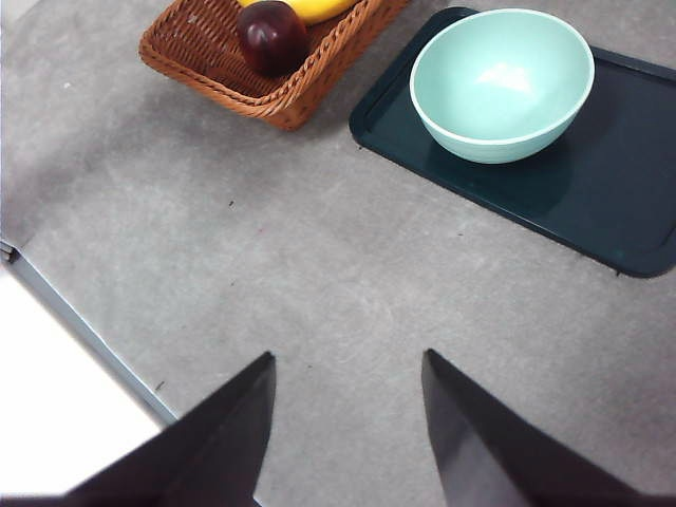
> Could you estimate how far the plum near column 271, row 35 is from the camera? Roughly is fine.
Estimated at 41cm.
> Let me know whether the wicker basket near column 212, row 58 is farther from the camera than 80cm. (Y/N)
N.
> Please report the distance between the lens and the spot at column 304, row 192. Roughly is fine.
Around 40cm.
> The tray near column 602, row 202 to the spot at column 512, row 19, how far? Roughly is fine.
About 15cm, straight-line.
> I need to know which of the spot at column 48, row 310 and the spot at column 512, row 19 is farther from the camera.
The spot at column 48, row 310 is the more distant one.
